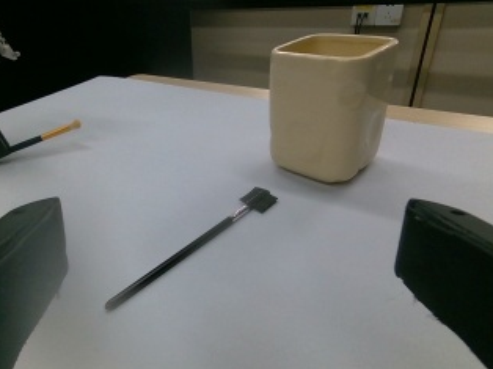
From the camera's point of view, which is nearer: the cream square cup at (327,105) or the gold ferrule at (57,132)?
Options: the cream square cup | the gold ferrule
the cream square cup

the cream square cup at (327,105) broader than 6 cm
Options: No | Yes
Yes

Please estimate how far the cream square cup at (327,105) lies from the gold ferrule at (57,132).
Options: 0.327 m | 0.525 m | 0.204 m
0.327 m

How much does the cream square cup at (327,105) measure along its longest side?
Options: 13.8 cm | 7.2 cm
13.8 cm

